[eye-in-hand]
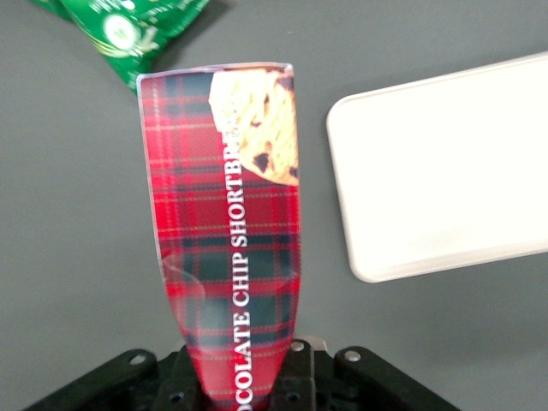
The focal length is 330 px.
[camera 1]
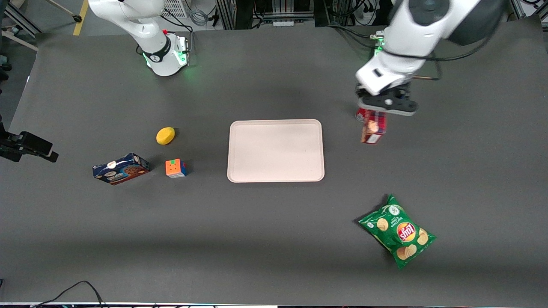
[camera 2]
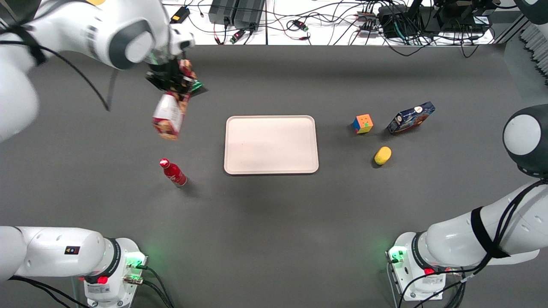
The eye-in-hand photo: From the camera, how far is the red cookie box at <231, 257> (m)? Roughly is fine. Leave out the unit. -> 0.08
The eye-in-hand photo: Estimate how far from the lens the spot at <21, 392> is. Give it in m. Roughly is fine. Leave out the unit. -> 0.55
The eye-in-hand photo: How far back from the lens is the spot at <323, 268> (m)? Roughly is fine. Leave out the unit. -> 0.50
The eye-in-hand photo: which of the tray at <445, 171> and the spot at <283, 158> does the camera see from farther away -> tray at <445, 171>
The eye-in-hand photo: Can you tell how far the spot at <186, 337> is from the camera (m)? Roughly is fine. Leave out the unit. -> 0.08
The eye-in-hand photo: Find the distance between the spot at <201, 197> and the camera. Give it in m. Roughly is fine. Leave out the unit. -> 0.08
